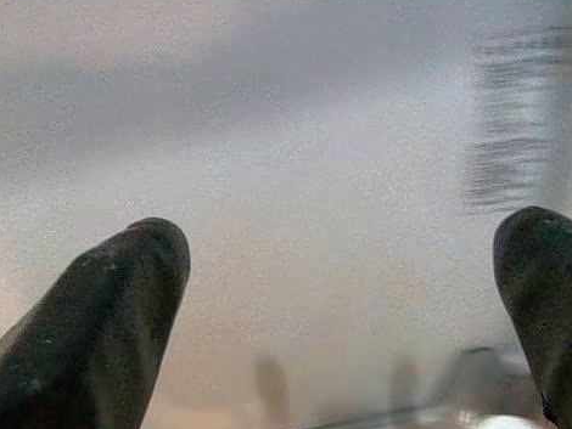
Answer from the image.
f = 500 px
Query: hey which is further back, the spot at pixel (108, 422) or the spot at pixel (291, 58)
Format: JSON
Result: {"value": "spot at pixel (291, 58)"}
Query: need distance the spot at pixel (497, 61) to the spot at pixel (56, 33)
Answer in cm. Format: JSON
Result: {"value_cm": 14.1}
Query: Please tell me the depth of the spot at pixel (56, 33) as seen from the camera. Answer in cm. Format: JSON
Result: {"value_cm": 14.9}
